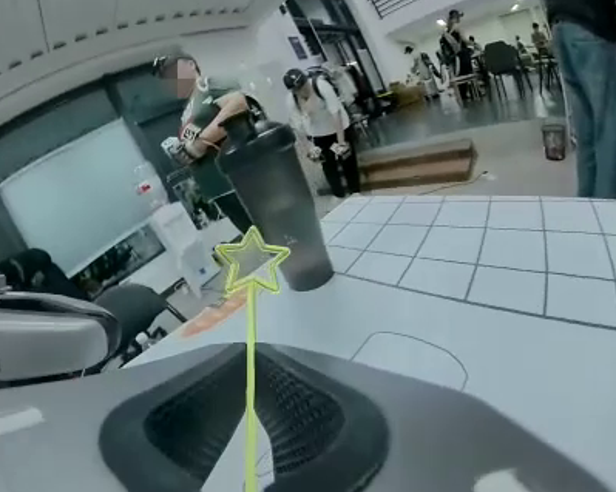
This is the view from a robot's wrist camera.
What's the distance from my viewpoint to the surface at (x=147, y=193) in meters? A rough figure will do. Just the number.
1.7
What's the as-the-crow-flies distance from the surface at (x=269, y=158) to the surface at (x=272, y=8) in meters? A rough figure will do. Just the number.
3.6
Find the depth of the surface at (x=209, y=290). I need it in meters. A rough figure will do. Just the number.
2.0
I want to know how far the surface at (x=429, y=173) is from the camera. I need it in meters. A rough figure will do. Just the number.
2.1
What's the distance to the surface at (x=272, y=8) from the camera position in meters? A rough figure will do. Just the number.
2.2
